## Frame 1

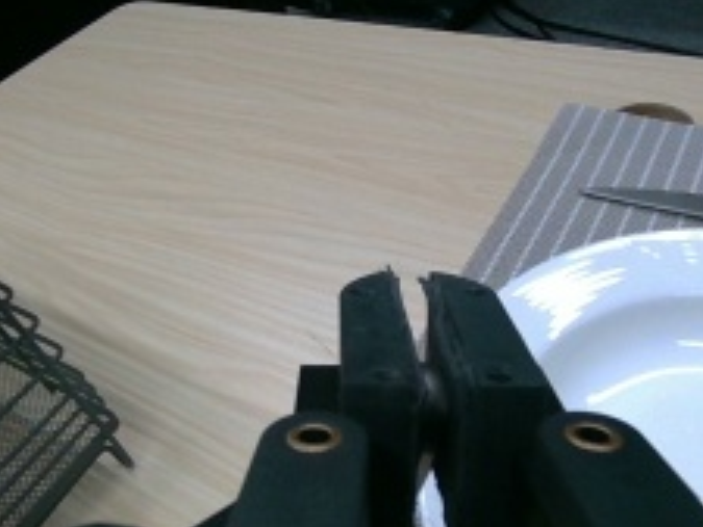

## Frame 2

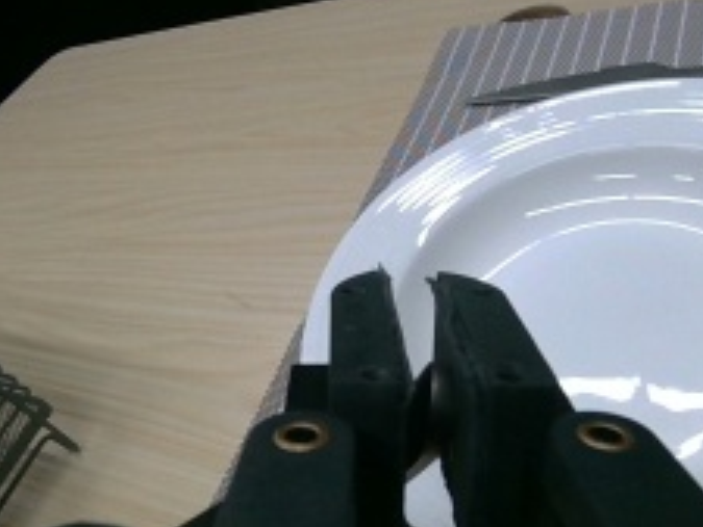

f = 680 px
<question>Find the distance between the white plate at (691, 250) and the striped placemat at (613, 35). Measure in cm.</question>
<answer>17.1</answer>
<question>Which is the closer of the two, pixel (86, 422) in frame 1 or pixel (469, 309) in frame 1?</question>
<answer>pixel (469, 309) in frame 1</answer>
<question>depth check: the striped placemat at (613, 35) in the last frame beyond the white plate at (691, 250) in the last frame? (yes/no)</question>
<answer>yes</answer>
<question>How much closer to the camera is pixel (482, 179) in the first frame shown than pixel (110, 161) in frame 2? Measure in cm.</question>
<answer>11.1</answer>
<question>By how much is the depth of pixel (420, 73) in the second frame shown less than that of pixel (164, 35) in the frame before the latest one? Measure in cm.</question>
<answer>21.3</answer>
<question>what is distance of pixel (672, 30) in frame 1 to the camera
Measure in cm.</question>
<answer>165.8</answer>
